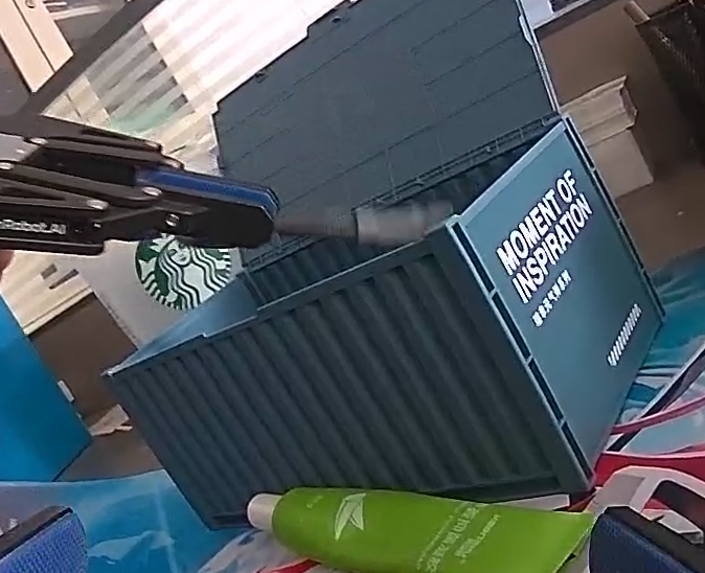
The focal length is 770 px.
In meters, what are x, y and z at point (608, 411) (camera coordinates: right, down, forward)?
(0.088, 0.042, 0.256)

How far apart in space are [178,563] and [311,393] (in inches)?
5.52

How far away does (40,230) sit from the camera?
264 mm

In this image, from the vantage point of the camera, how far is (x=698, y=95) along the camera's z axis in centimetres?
46.1

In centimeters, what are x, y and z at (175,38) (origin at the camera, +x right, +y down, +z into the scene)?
(-16.6, -23.7, 70.3)

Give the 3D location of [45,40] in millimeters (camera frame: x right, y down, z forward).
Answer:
(-578, -474, 1356)

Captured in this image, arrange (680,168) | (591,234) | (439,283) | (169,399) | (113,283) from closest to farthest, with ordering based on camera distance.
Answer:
(439,283) → (591,234) → (169,399) → (680,168) → (113,283)

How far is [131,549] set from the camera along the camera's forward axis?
41.2 cm

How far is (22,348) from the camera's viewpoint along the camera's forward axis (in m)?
0.760

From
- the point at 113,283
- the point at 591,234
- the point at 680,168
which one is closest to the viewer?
the point at 591,234

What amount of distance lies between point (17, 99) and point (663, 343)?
126.6 cm

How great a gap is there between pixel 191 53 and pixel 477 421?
0.560 metres

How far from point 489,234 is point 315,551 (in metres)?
0.131

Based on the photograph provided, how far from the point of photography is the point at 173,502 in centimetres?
45.1

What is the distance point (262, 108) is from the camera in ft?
1.379

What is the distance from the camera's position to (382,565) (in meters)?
0.242

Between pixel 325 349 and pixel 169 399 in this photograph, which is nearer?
pixel 325 349

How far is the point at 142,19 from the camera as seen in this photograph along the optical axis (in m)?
0.705

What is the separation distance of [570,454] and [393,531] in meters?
0.063

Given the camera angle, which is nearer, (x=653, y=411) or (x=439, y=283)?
(x=439, y=283)

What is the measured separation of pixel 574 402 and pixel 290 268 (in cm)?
20.4

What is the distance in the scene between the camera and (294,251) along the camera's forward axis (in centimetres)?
40.4

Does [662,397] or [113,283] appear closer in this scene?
[662,397]
